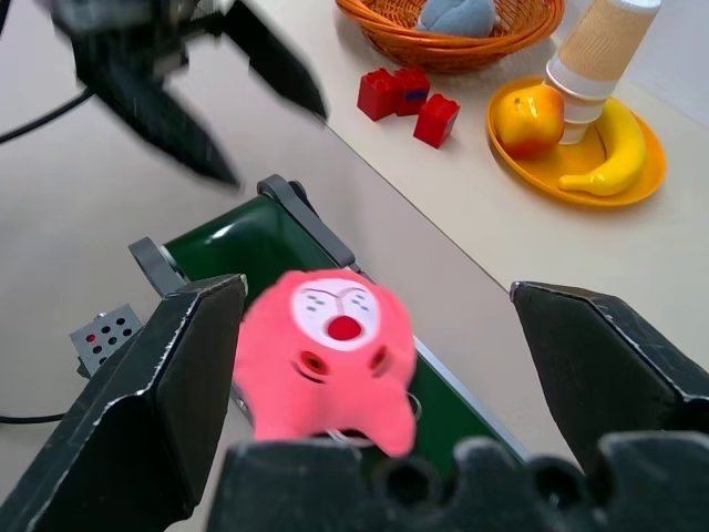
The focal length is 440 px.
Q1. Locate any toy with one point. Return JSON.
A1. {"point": [327, 345]}

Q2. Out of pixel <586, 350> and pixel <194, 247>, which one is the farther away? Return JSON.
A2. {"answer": "pixel <194, 247>"}

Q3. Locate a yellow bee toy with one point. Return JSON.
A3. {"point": null}

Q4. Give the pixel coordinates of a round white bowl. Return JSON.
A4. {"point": null}

